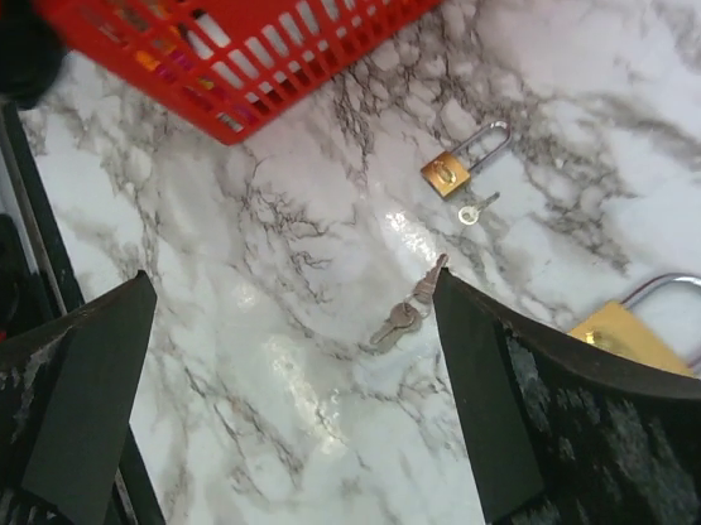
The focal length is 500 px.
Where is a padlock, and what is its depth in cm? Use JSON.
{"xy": [445, 172], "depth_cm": 37.8}
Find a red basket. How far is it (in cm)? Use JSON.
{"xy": [224, 17], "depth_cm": 32.1}
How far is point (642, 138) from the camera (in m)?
0.349
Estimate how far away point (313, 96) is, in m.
0.454
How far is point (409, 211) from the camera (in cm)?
38.9
